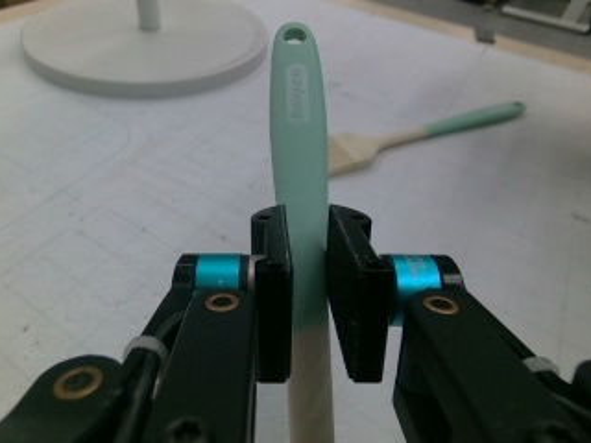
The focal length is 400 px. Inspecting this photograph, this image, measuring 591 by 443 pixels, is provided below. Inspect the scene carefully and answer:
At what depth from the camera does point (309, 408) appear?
0.320 ft

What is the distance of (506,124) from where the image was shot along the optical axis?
1.031 feet

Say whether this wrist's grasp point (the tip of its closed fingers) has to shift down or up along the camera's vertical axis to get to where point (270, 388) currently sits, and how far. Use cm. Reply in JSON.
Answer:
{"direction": "down", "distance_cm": 5.6}

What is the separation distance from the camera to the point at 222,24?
0.36 meters

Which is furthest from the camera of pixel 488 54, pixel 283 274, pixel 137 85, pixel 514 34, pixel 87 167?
pixel 514 34

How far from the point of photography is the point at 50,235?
0.616ft

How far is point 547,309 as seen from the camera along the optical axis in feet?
0.64

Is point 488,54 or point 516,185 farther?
point 488,54

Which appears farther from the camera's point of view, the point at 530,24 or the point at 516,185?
the point at 530,24

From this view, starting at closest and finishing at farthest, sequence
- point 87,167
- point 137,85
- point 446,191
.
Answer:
point 87,167 < point 446,191 < point 137,85

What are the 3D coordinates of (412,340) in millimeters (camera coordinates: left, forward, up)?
(-20, 70, -20)

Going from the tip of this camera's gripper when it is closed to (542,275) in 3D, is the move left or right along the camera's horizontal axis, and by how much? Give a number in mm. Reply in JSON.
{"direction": "right", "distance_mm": 121}

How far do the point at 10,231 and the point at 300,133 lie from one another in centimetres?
16.5

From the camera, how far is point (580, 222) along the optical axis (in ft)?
0.79

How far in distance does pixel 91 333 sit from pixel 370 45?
1.174 feet

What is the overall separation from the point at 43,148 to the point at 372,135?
0.21 meters

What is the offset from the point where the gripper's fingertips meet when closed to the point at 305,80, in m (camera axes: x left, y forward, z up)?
(-0.001, 0.003, 0.048)

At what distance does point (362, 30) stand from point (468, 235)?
0.29 m

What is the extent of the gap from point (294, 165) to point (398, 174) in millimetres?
165

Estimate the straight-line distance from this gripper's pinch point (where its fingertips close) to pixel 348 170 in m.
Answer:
0.14

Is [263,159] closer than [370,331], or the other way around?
[370,331]

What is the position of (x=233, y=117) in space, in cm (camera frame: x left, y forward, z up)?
(4.4, 27.8, 7.3)

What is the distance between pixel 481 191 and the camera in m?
0.25

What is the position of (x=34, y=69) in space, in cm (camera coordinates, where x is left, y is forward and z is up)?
(20.0, 29.1, 11.7)

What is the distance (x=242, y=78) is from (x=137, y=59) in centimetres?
8.2

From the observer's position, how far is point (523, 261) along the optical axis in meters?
0.21

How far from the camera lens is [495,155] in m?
0.28
